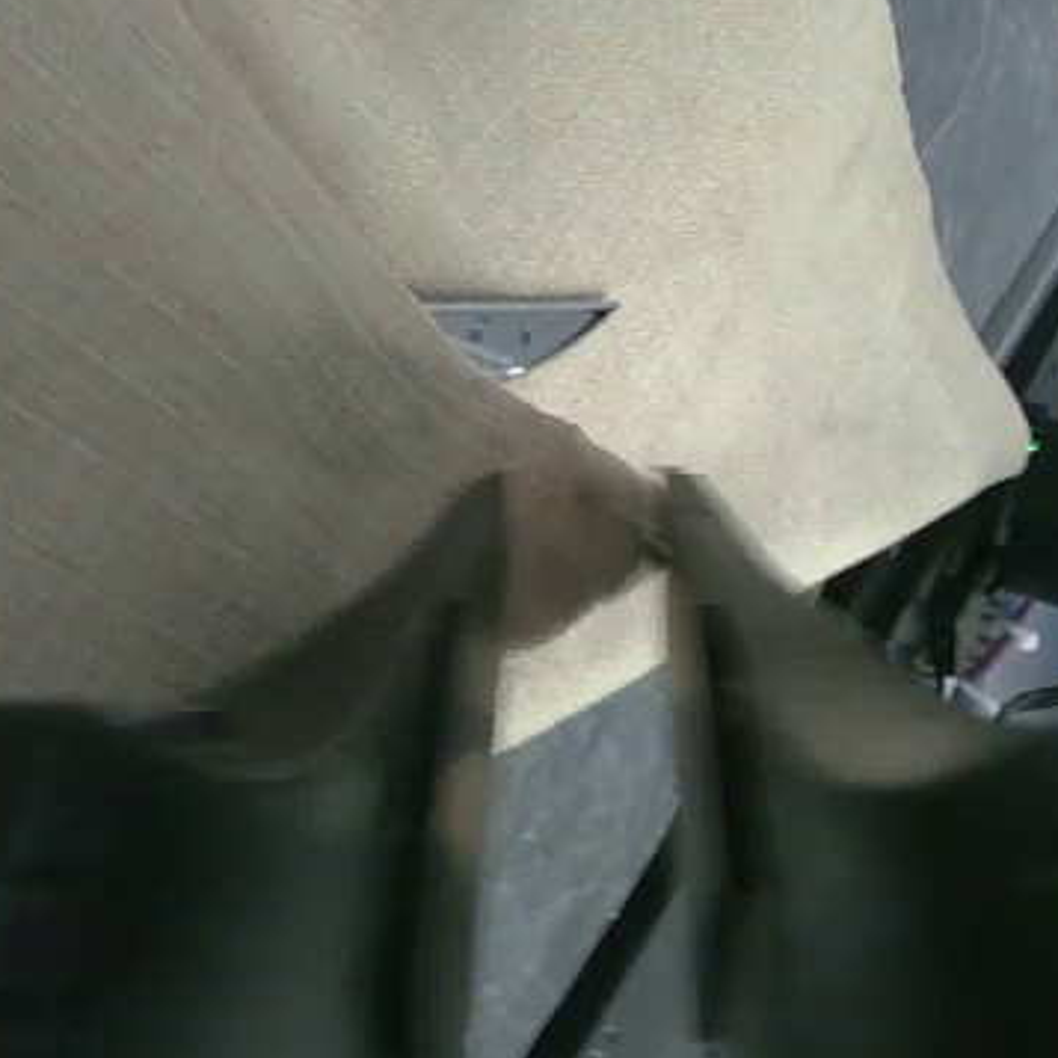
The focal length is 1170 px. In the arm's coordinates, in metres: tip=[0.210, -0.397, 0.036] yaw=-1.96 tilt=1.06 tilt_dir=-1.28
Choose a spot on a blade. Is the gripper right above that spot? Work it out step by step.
Blade: pixel (508, 339)
Where the gripper would land: (518, 486)
Gap right in the picture ≈ 0.017 m
Gap up in the picture ≈ 0.014 m
Picture right, in the arm's axes = (cos(yaw), sin(yaw)) = (cos(-1.96), sin(-1.96)) = (-0.379, -0.925)
Picture up, in the arm's axes = (-sin(yaw), cos(yaw)) = (0.925, -0.379)
Move = gap right × picture right + gap up × picture up = 0.017 × (-0.379, -0.925) + 0.014 × (0.925, -0.379) = (0.007, -0.021) m
New position = tip + move = (0.210, -0.397) + (0.007, -0.021) = (0.217, -0.418) m
Length of the move = √(0.007² + (-0.021)²) = 0.022 m
Lined up (within 0.02 m)? 0.022 ≥ 0.02, so no
